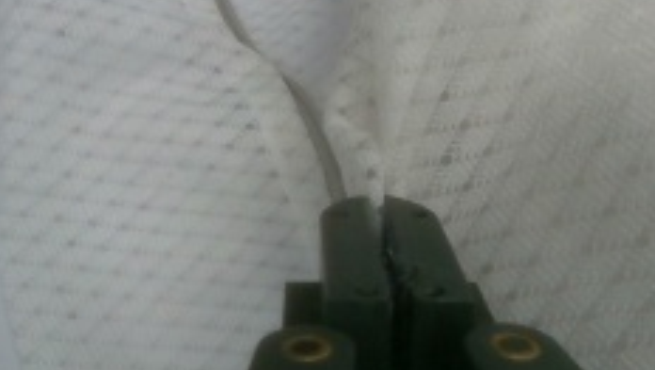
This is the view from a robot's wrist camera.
- Given the point at (213, 9) and the point at (602, 207), return the one farther from the camera. Return JSON.
- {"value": "point at (213, 9)"}
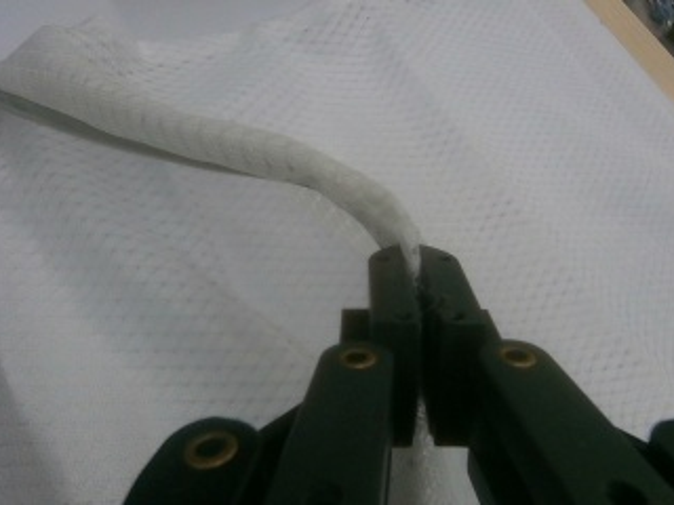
- Given the point at (605, 301) and the point at (298, 354), return the one farther from the camera. Return JSON.
- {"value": "point at (605, 301)"}
